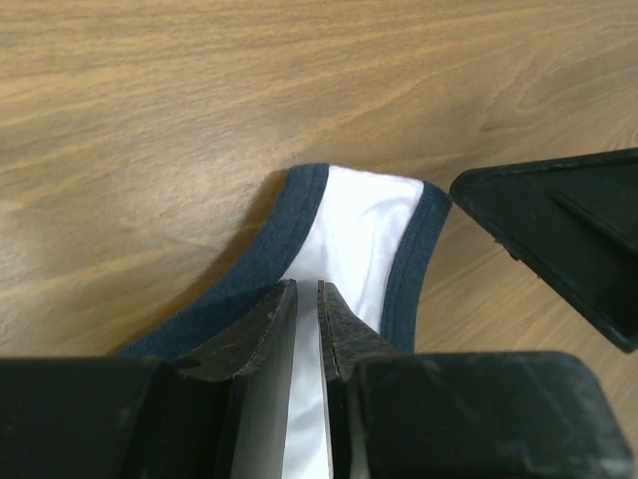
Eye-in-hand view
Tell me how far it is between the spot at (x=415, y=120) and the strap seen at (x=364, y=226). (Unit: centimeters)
6.7

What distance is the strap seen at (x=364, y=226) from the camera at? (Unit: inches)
6.8

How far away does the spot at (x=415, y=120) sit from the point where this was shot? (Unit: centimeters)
19.8

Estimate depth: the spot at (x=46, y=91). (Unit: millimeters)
118

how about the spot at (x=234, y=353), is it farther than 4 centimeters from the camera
Yes

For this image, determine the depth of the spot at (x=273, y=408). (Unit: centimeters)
9.3

